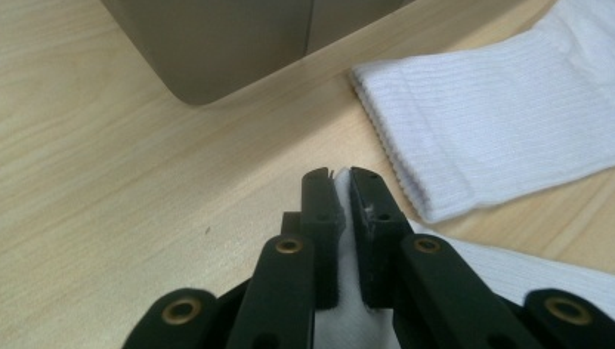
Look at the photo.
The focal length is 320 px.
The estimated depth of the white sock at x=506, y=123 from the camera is 14 cm.
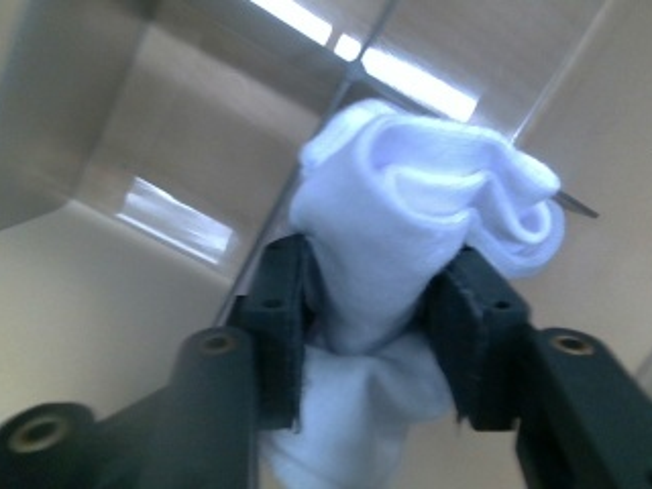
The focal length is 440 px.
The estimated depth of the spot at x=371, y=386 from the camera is 8 cm.
